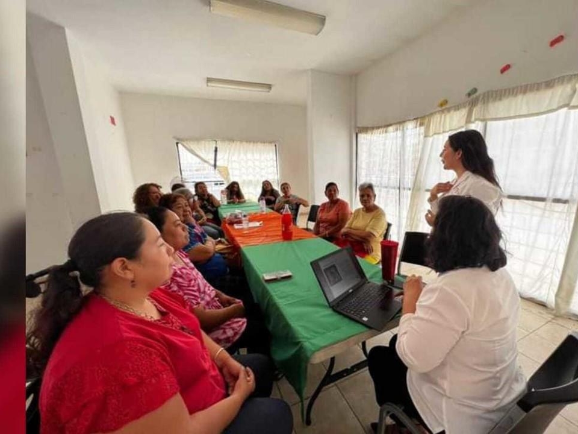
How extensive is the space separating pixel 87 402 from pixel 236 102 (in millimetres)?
6213

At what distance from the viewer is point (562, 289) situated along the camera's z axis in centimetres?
198

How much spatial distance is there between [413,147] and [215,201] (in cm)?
307

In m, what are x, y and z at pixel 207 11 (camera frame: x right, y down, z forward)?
(-0.74, -1.94, 2.69)

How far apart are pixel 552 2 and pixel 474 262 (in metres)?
2.37

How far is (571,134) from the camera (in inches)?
71.3

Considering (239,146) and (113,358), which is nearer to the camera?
(113,358)

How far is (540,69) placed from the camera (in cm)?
192

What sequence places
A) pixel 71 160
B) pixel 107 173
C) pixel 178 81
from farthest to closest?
pixel 178 81 > pixel 107 173 > pixel 71 160

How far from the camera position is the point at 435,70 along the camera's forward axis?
288cm

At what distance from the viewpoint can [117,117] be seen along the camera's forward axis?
5.03 m

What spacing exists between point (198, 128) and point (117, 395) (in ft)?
19.4

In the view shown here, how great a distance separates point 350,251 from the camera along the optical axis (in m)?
1.47

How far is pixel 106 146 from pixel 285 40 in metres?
2.81

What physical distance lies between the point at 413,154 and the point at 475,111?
36.5 inches

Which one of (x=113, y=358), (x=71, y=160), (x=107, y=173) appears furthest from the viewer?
(x=107, y=173)

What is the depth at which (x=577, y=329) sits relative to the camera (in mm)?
1861

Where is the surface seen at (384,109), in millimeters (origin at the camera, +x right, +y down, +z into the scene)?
(1383, -1525, 3767)

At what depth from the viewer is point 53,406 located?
0.71 m

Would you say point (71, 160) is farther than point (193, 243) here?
Yes

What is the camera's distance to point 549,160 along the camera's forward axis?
197 cm

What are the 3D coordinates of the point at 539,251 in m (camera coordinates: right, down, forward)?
(2.15, 0.29, 2.12)

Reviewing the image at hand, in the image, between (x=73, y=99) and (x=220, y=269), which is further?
(x=73, y=99)
